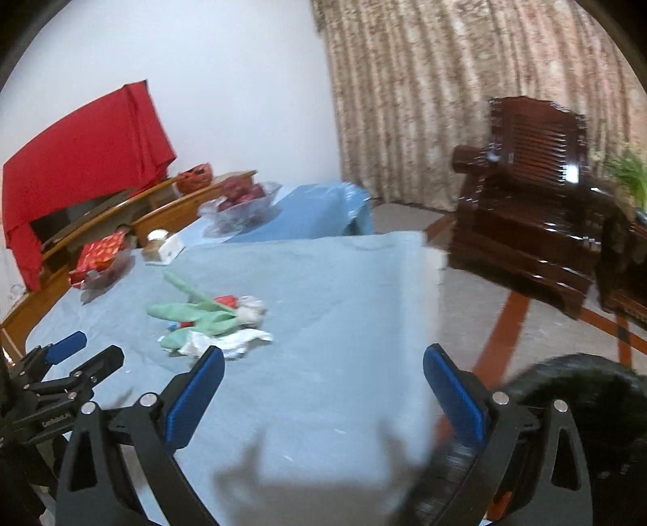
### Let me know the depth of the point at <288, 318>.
Roughly 32.7 cm.

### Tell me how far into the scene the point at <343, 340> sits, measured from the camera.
Roughly 28.0 cm.

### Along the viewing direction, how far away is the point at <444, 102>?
Roughly 141.3 cm.

